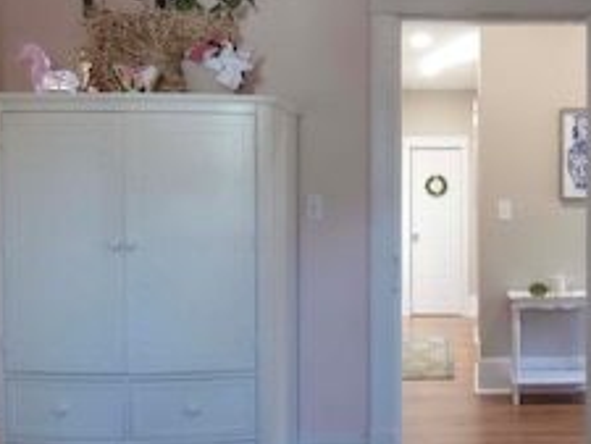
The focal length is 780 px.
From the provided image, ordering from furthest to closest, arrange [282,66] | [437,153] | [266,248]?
[437,153]
[282,66]
[266,248]

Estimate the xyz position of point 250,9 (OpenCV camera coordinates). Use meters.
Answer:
(-0.16, -0.89, 3.40)

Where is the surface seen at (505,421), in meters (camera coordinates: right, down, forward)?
(1.17, 1.11, 4.17)

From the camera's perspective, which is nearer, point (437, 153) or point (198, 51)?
point (198, 51)

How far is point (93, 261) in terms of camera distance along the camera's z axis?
9.69 feet

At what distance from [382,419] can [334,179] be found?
1.03 metres

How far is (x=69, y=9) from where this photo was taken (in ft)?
11.7

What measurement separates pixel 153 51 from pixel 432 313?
6.14 meters

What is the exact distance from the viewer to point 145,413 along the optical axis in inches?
115

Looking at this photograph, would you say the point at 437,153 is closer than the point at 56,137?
No

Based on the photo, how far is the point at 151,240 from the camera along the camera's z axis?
9.54ft

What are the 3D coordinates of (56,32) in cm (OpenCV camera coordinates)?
(-94, -78, 357)

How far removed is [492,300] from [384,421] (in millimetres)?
1865

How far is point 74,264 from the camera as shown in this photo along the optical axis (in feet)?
9.73

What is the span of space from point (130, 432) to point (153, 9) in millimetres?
1657

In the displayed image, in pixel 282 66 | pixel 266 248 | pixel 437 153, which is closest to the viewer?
pixel 266 248

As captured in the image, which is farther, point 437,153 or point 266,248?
point 437,153

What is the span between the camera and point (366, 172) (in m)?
3.32

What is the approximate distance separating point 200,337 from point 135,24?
121 centimetres

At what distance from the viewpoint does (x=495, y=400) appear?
4.66m

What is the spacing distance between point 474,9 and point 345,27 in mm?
548

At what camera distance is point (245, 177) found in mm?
2858

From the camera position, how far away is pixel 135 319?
2.92 metres
